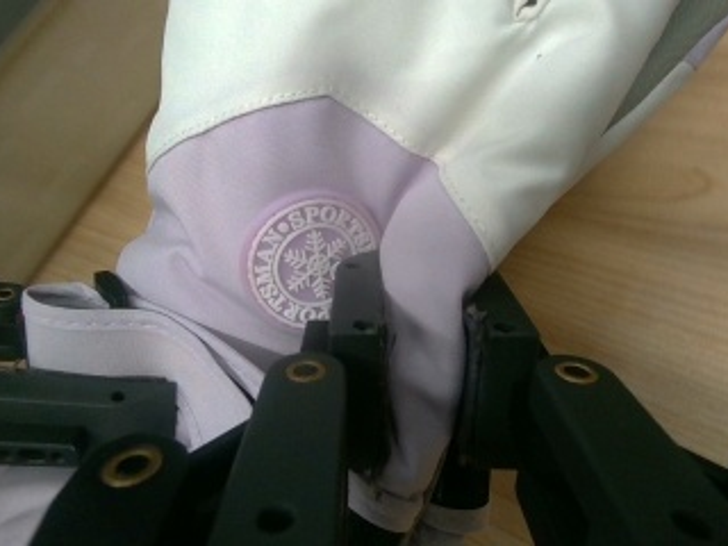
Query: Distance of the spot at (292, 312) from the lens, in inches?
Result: 4 inches
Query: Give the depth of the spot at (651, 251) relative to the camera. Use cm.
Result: 15 centimeters
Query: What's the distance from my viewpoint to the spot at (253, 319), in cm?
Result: 10 centimeters
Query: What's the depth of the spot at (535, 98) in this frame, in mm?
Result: 79 millimeters
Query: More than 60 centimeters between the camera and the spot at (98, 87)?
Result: no
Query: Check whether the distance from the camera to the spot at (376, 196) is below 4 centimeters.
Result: no
